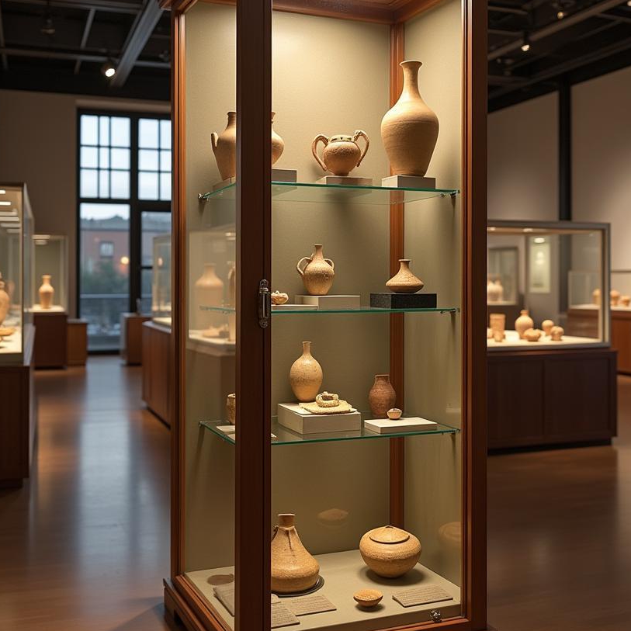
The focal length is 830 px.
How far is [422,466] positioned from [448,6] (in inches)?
70.0

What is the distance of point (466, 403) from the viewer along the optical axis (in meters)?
2.96

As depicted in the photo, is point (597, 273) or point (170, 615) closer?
point (170, 615)

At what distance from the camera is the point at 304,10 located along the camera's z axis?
126 inches

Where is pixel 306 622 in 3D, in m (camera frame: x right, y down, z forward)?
(-0.03, 1.04, 2.84)

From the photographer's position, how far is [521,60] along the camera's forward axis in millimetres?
13430

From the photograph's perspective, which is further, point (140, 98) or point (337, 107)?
point (140, 98)

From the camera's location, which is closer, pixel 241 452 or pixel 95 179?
pixel 241 452

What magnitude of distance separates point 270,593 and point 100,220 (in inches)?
541

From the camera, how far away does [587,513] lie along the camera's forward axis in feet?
16.3

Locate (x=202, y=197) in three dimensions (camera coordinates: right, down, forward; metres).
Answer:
(-0.44, -0.46, 3.21)

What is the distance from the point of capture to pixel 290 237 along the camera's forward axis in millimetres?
3255

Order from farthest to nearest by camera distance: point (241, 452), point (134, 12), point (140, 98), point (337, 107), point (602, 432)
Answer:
point (140, 98), point (134, 12), point (602, 432), point (337, 107), point (241, 452)

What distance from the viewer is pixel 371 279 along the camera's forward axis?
11.1ft

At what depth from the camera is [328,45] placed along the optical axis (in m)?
3.29

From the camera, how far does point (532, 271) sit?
24.6 ft

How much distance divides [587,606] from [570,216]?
11666 millimetres

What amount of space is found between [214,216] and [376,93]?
2.88ft

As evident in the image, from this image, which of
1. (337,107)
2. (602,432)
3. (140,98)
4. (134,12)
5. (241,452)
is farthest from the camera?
(140,98)

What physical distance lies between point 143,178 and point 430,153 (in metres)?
13.4

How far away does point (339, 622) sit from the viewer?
2.83m

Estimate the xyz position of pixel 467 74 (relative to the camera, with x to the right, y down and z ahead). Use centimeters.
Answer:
(54, -85, 290)

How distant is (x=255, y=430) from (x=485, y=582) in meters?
1.05
